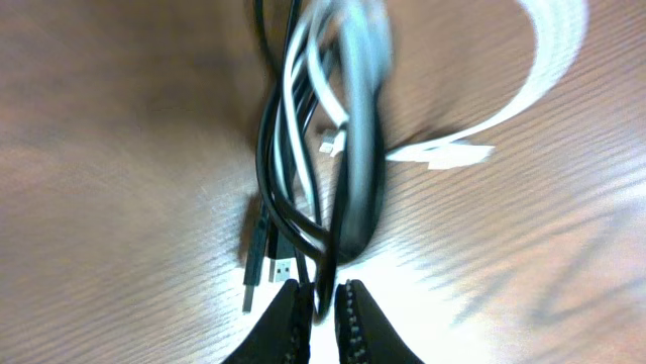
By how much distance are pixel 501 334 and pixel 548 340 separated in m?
0.044

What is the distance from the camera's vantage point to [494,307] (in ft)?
0.729

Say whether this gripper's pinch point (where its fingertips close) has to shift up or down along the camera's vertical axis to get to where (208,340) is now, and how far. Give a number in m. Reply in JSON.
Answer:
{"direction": "down", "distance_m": 0.054}

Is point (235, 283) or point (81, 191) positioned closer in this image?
point (81, 191)

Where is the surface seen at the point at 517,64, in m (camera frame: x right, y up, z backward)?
(0.115, 0.071, -0.195)

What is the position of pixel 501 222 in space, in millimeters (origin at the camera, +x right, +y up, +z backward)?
(114, -26, -211)

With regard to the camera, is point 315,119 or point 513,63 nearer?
point 315,119

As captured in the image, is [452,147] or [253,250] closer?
[253,250]

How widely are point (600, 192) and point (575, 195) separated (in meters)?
0.021

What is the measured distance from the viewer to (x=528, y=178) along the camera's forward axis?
0.690 feet

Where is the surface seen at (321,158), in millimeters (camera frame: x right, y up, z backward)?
(-2, 13, -177)

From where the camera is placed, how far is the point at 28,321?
0.159 m

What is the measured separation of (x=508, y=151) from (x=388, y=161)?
81 mm

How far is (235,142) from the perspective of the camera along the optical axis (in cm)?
16.7

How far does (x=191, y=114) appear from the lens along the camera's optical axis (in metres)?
0.160

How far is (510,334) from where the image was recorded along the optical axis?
0.752ft

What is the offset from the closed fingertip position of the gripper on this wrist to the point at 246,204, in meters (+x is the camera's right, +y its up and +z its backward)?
(-0.040, 0.022, -0.078)

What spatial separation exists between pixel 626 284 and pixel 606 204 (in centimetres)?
7.1

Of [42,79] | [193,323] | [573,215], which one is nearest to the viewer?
[42,79]

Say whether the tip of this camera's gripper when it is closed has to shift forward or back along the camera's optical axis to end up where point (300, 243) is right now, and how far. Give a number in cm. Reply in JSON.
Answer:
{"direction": "forward", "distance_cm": 6.3}

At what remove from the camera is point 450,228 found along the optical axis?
204 mm

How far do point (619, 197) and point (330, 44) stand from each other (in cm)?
23.1

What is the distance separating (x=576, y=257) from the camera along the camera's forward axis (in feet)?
0.759

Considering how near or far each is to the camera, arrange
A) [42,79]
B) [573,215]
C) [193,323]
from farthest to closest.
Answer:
1. [573,215]
2. [193,323]
3. [42,79]

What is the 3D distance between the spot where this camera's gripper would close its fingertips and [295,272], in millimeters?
86

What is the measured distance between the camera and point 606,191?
22.7 cm

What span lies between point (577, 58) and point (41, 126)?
297 millimetres
